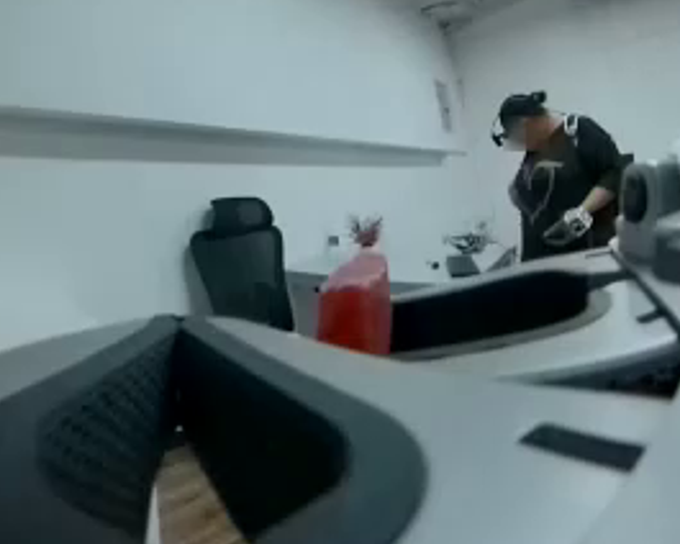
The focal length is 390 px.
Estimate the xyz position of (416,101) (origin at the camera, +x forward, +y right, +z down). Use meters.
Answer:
(3.532, 0.791, -1.516)

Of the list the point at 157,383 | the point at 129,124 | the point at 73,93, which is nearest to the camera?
the point at 157,383

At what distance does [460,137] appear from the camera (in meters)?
4.652

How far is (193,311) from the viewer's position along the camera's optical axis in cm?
168.3

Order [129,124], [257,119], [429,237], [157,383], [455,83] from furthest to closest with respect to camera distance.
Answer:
[455,83]
[429,237]
[257,119]
[129,124]
[157,383]

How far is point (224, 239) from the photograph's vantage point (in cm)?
169.2

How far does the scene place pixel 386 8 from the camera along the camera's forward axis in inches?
124.45

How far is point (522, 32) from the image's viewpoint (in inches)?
167.46

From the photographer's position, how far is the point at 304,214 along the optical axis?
7.584ft

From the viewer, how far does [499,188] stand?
485.9 cm

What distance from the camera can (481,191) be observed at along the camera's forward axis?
498.2cm

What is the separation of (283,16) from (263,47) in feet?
1.106

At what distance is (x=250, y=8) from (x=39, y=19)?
1.172 m

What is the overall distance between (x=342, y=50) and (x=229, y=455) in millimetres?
2810

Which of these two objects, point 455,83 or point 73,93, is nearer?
point 73,93

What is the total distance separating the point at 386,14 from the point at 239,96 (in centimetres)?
233.6

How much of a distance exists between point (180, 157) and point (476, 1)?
4.356m

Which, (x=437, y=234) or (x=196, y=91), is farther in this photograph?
(x=437, y=234)

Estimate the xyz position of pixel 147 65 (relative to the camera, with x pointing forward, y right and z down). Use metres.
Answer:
(1.204, -0.708, -0.773)

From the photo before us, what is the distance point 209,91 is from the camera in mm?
1480

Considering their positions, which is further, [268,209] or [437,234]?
[437,234]

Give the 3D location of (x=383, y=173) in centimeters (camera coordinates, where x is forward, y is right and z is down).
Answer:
(317.2, 36.9, -76.4)

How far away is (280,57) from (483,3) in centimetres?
372.0
